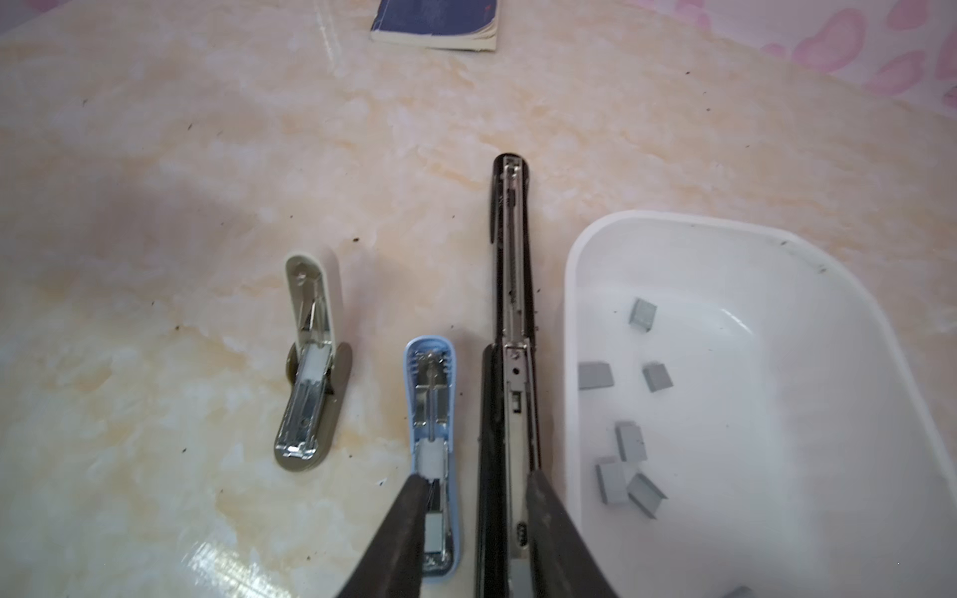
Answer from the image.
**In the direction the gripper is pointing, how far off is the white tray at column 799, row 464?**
I'd say 2.6 inches.

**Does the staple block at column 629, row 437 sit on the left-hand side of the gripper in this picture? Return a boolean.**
false

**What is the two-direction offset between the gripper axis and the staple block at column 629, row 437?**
It's 3.6 inches right and 2.6 inches down.

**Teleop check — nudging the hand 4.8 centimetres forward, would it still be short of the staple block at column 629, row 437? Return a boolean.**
true

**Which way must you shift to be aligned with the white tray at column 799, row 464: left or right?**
The white tray at column 799, row 464? right.

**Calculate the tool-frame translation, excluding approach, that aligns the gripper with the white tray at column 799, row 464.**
You'd move 7.4 inches right and 3.0 inches down.

